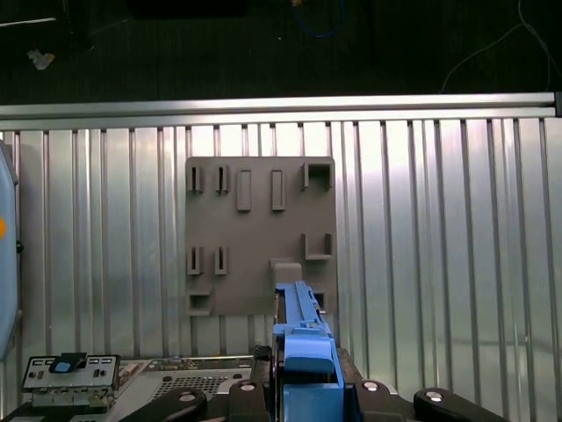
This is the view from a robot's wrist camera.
The camera sees point (540,66) at a depth of 138 cm.
The direct distance between point (540,66) and point (314,396) works out to 175 cm.
Measured from the camera, point (515,189) is 51 cm away.
The picture puts point (546,369) at a depth of 50 cm.
